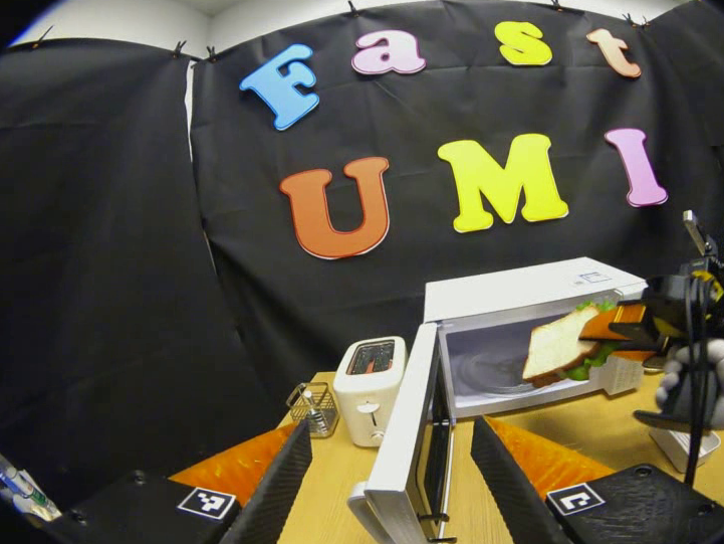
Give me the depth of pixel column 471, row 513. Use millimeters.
Roughly 293 mm from the viewpoint.
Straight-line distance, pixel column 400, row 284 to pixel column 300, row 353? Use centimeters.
About 38.3 cm apart.
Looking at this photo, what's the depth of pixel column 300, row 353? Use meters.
I'd estimate 0.929 m.
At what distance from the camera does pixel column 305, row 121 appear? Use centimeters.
It's 83.2 cm away.
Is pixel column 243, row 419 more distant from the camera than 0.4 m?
yes
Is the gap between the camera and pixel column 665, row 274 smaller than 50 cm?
no
